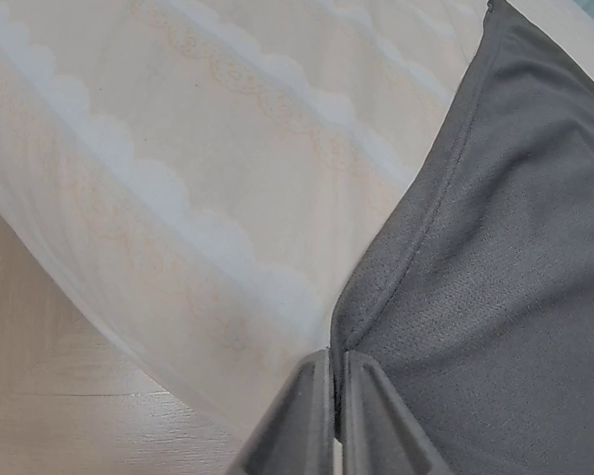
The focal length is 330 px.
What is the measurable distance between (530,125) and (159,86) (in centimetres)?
22.0

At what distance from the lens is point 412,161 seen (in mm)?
140

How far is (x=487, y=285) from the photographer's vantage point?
0.399 feet

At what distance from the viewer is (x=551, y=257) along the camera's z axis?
138mm

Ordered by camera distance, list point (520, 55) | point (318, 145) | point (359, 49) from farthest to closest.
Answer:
point (520, 55), point (359, 49), point (318, 145)

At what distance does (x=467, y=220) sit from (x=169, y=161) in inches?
4.86

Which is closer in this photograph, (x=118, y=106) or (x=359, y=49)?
(x=118, y=106)

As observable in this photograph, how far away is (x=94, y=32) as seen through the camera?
11.9 centimetres

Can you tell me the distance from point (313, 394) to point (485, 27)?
317mm

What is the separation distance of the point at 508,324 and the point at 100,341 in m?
0.517

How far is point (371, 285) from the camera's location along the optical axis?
109 millimetres

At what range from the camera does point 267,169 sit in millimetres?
119

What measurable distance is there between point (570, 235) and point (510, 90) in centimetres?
11.4

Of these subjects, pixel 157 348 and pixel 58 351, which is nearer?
pixel 157 348

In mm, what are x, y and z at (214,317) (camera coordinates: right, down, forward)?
(-27, 26, 106)

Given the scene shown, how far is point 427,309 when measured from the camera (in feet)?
0.370

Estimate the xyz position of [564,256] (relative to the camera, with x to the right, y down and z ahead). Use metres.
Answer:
(0.143, 0.015, 0.141)

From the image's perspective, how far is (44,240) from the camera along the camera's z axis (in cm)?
13.2

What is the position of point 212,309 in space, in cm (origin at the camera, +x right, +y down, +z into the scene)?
(-2.7, 2.4, 10.6)

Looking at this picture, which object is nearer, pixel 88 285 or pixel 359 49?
pixel 88 285

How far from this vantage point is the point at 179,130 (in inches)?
4.55

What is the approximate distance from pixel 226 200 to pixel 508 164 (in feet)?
0.489

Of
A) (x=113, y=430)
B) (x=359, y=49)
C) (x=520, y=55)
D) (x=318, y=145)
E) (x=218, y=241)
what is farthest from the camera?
(x=113, y=430)
